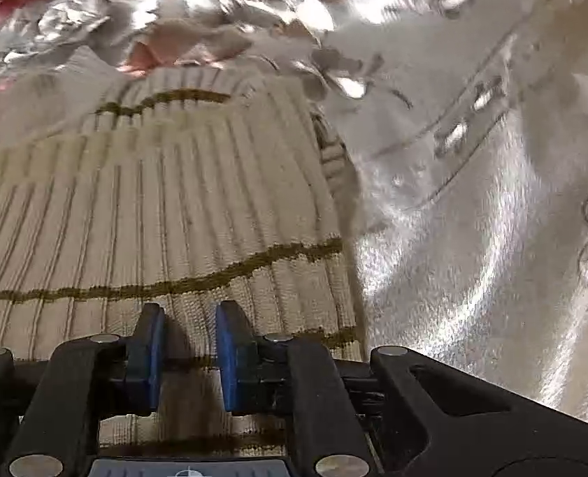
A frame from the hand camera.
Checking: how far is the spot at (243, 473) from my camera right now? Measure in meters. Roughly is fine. roughly 0.06 meters
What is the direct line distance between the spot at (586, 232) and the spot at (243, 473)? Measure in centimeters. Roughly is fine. roughly 17 centimeters
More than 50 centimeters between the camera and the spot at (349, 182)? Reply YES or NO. NO
